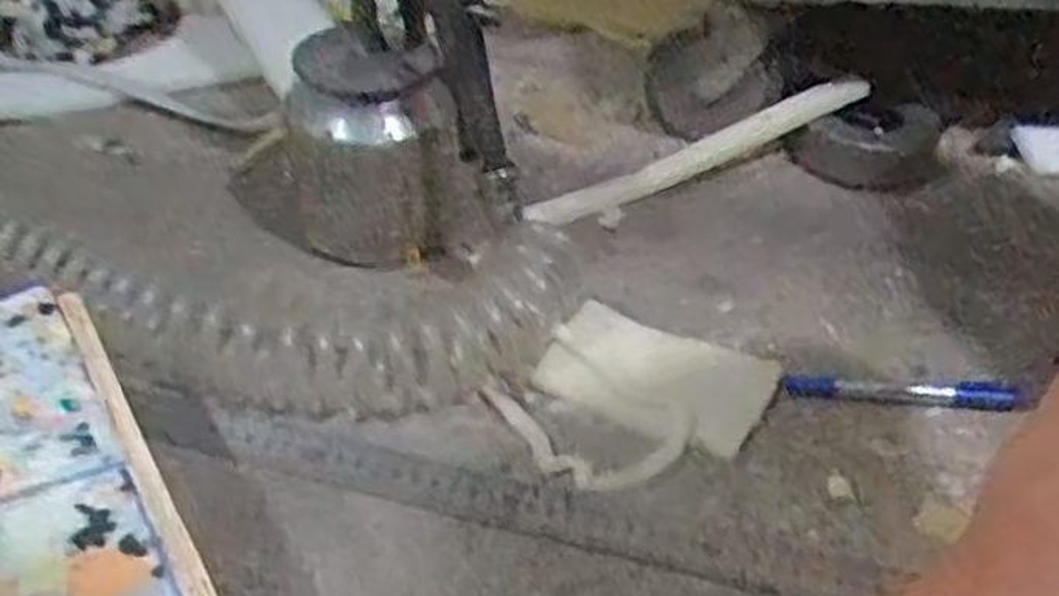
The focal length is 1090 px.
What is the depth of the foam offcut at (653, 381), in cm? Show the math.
Endpoints: (550, 345), (763, 414)
True span ≈ 12.4 cm
Apparent span = √((763 − 550)² + (414 − 345)²) = 224 px
Distance = focal length × true span / apparent span = 1090 × 12.4 / 224 = 60.3 cm
